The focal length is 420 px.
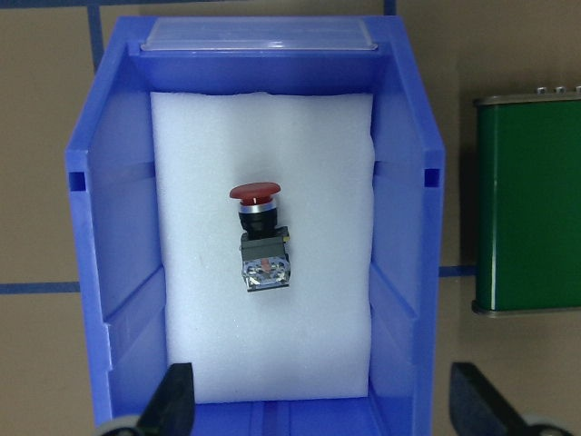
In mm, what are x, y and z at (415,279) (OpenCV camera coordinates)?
(70, 34, 241)

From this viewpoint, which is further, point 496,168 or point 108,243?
point 496,168

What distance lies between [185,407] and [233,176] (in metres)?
0.22

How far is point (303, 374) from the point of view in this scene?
1.184 ft

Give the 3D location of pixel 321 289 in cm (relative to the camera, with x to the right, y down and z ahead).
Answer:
(2.4, 5.8, 35.0)

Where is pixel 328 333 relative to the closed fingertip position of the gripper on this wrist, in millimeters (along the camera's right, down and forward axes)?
(17, 39, 197)

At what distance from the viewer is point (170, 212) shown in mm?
336

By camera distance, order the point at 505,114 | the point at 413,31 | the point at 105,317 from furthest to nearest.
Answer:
the point at 413,31 > the point at 505,114 > the point at 105,317

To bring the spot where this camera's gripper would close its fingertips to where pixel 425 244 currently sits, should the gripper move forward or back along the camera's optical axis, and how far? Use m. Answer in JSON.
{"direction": "forward", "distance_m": 0.071}

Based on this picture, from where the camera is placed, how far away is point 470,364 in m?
0.14

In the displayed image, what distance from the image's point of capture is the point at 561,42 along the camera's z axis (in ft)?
1.15

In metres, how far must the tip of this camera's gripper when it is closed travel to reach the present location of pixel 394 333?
0.13

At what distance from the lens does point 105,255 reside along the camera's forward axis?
244 mm

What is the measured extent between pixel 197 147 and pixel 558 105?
26.1 centimetres

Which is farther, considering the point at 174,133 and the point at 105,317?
the point at 174,133

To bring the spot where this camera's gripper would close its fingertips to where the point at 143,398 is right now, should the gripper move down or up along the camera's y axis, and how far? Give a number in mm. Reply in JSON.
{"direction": "down", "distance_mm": 70}

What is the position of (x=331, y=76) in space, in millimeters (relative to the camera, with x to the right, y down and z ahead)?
(28, -104, 305)

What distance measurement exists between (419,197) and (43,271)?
1.079 feet

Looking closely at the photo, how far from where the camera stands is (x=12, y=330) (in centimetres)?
38.1

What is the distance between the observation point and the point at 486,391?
123 mm

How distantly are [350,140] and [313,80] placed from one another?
5.4 cm

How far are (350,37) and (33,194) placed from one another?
0.29 metres

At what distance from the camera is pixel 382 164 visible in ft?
1.01

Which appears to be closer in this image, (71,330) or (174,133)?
(174,133)

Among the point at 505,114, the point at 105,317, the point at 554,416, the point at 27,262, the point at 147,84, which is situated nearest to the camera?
the point at 105,317

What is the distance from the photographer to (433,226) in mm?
229

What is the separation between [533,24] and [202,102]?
10.94 inches
